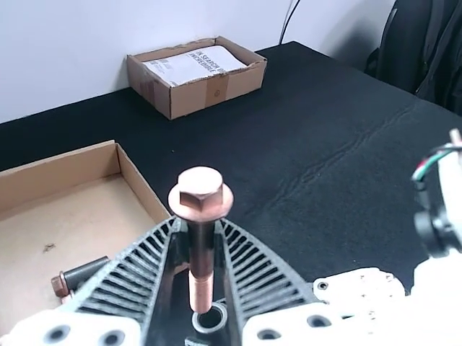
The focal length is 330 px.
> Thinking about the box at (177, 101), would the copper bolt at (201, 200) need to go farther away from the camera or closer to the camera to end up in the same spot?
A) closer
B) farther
B
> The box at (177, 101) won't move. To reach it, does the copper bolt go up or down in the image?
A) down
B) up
B
